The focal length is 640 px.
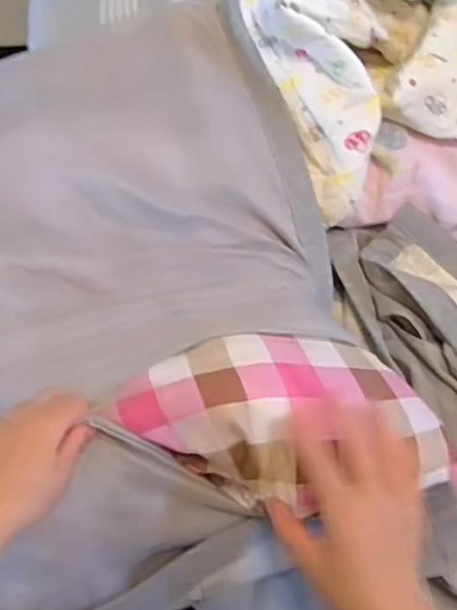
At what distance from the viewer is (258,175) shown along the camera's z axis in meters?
0.640

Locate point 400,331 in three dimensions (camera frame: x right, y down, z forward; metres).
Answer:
(0.173, 0.025, 0.658)

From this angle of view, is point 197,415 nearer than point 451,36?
Yes

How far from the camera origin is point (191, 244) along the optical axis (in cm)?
63.0

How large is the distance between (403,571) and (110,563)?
21.6 centimetres

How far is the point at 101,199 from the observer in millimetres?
630

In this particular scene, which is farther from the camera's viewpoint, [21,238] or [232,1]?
[232,1]

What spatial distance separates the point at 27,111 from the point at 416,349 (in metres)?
0.463

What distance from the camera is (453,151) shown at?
647 millimetres

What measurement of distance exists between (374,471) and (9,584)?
28.8 cm

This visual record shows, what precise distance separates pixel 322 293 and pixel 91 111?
296 mm

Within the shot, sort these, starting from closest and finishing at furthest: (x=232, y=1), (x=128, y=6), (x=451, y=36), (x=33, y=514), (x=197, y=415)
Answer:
1. (x=33, y=514)
2. (x=197, y=415)
3. (x=451, y=36)
4. (x=232, y=1)
5. (x=128, y=6)

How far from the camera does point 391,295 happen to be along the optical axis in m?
0.659

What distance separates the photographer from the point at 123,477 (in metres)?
0.503

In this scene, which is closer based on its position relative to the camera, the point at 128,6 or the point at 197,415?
the point at 197,415

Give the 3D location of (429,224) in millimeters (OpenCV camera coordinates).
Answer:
(209, -86, 671)

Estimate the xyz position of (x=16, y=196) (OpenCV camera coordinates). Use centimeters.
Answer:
(-21.2, -10.9, 62.7)

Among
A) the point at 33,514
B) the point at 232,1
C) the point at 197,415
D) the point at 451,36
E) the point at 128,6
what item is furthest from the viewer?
the point at 128,6

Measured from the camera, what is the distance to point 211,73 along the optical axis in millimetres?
642

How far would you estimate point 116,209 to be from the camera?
24.79 inches

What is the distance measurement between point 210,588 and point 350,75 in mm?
481

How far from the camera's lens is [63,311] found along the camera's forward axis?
0.609 m

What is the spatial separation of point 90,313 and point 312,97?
313 mm
